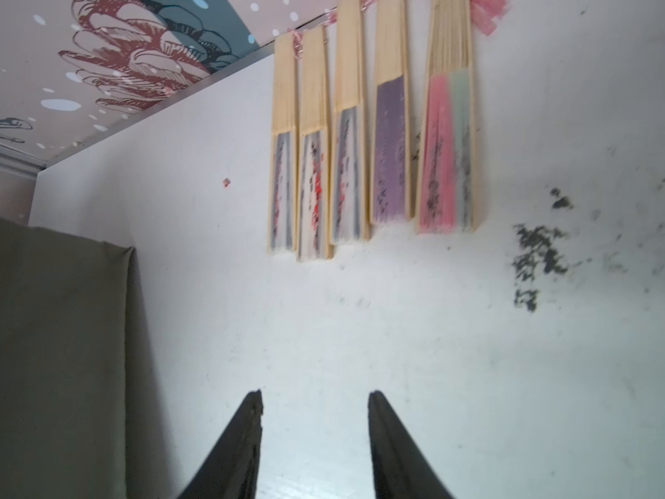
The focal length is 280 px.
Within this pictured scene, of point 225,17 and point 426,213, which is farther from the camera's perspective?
point 225,17

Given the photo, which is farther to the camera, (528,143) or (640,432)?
(528,143)

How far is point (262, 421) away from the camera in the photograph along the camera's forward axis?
0.756 ft

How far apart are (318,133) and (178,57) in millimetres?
257

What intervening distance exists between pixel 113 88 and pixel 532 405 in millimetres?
582

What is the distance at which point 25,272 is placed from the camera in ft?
0.79

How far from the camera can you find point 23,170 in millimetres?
555

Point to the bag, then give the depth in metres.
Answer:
(16, 345), 0.217 metres

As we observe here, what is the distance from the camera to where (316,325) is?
0.734 feet

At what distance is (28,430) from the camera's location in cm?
20.5

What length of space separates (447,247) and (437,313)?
41mm

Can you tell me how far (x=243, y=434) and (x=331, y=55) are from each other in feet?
0.91

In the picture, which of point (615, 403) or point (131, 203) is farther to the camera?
point (131, 203)

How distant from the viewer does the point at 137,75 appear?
37.3 cm

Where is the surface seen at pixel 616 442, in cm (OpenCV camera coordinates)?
(13.7, 8.7, 14.7)

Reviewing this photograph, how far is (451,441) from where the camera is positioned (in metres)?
0.17

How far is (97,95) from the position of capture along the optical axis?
0.41 metres

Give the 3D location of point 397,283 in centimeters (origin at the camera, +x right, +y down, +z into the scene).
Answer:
(4.5, 2.3, 20.3)
